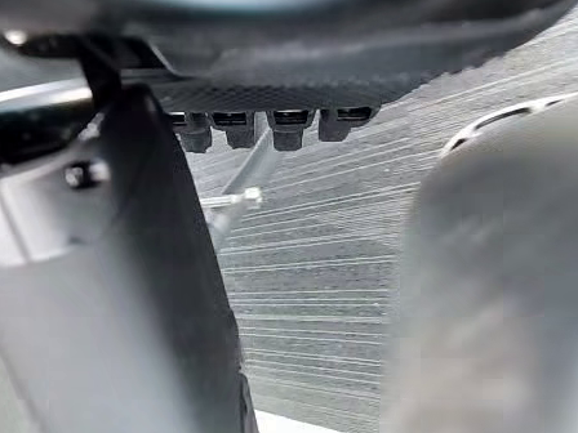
grey floor (x, y): 359,291
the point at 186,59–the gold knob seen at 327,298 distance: no gold knob visible
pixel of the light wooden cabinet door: no light wooden cabinet door in this image
